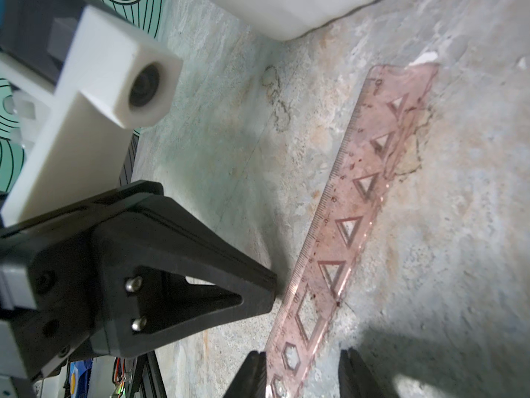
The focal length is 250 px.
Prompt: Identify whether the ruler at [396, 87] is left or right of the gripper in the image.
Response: right

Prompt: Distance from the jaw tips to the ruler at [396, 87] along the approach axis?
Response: about 4.4 cm

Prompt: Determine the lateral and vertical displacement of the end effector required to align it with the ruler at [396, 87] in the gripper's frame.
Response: 3.7 cm right / 8.7 cm up

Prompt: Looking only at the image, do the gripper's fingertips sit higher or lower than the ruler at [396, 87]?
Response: lower

